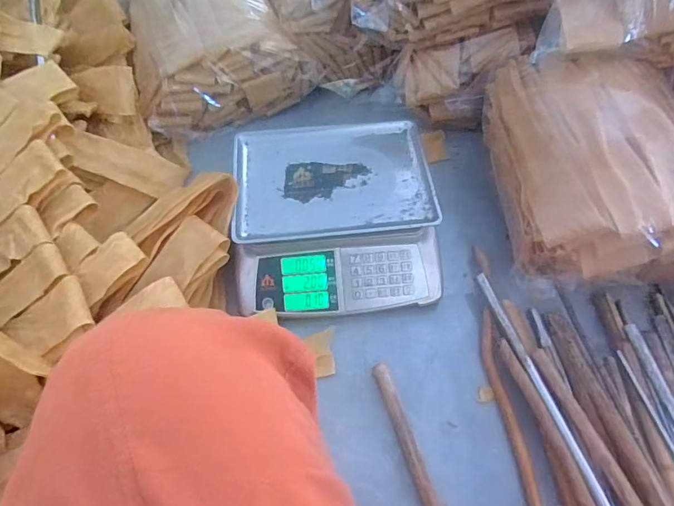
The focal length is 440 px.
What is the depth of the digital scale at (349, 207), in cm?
77.8
